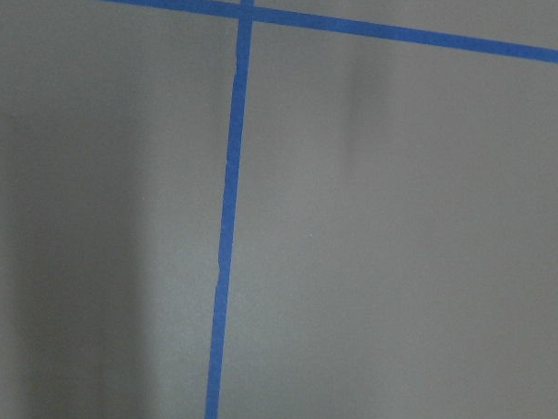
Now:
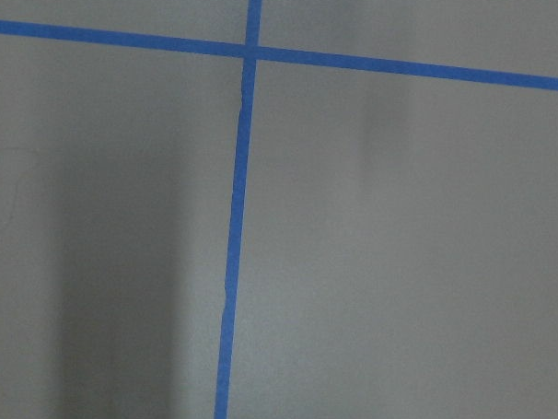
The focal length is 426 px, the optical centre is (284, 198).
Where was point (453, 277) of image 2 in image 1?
[446, 250]
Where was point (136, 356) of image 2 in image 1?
[126, 332]
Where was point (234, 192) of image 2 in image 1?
[228, 162]
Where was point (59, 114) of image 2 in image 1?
[37, 75]
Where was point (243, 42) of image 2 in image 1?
[238, 1]
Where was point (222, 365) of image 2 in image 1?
[215, 338]
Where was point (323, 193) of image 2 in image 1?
[320, 165]
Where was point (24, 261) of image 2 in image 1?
[2, 234]
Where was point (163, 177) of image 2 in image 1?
[152, 145]
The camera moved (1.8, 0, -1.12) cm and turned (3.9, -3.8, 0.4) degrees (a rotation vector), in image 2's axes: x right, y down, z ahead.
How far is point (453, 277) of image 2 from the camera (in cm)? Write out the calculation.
In image 1: (446, 250)
Lens distortion: small
Without the rotation = (446, 250) rotated by (-3.9, 3.8, -0.4) degrees = (482, 280)
Parallax in x = 482 - 453 = 29 px
Pixels from centre = 482 - 284 = 198 px
Depth = (focal length × move right - pixels from centre × move ahead) / parallax = (426 × 1.8 - 198 × (-1.12)) / 29 = (766.8 - (-221.76)) / 29 = 988.56 / 29 = 34.1 cm
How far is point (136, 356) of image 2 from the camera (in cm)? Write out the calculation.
In image 1: (126, 332)
Lens distortion: small
Without the rotation = (126, 332) rotated by (-3.9, 3.8, -0.4) degrees = (155, 362)
Parallax in x = 155 - 136 = 19 px
Pixels from centre = 155 - 284 = -129 px
Depth = (focal length × move right - pixels from centre × move ahead) / parallax = (426 × 1.8 - (-129) × (-1.12)) / 19 = (766.8 - 144.48) / 19 = 622.32 / 19 = 32.8 cm
